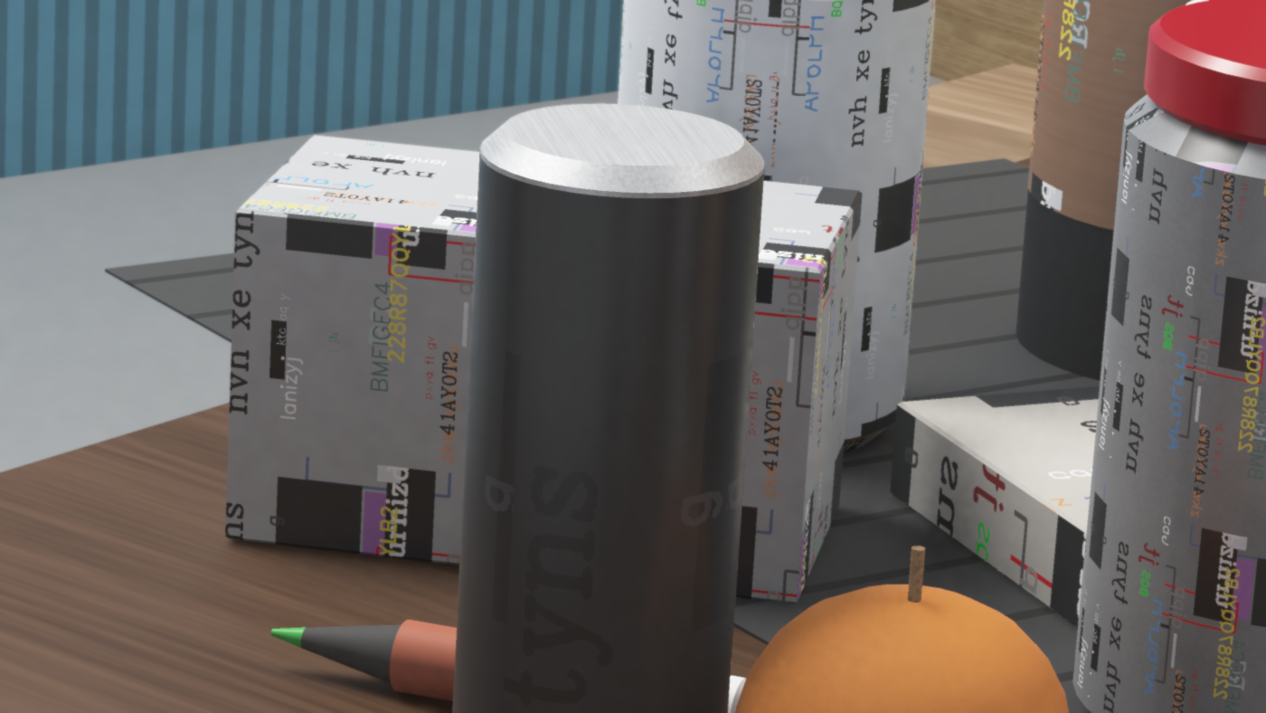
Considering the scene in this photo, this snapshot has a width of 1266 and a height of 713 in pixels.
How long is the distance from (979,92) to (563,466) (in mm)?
1505

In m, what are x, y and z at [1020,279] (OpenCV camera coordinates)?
(0.101, -0.020, 1.209)

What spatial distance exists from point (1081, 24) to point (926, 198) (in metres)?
0.183

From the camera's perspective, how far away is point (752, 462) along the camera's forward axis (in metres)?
1.000

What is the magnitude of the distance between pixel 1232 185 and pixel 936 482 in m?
0.190

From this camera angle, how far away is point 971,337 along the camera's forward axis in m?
1.209

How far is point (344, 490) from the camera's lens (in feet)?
3.344

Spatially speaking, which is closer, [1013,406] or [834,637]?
[834,637]

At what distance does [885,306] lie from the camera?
43.29 inches

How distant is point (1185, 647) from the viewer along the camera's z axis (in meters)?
0.915

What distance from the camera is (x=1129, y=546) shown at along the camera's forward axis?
92.2 cm

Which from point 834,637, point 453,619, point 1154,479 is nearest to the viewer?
point 834,637

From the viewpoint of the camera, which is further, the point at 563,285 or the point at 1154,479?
the point at 1154,479

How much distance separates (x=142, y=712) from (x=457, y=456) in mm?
114

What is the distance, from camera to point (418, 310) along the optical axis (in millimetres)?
1004

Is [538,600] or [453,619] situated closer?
[538,600]

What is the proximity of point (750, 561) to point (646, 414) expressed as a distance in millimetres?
164

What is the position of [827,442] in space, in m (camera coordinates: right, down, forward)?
(0.044, 0.019, 1.034)

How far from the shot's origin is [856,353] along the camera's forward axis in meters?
1.096

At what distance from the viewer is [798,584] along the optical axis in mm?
1006

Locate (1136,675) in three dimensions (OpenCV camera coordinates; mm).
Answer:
(101, 64, 925)

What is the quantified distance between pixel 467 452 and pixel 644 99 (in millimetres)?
232

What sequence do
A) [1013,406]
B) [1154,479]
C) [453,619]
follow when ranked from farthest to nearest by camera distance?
[1013,406]
[453,619]
[1154,479]
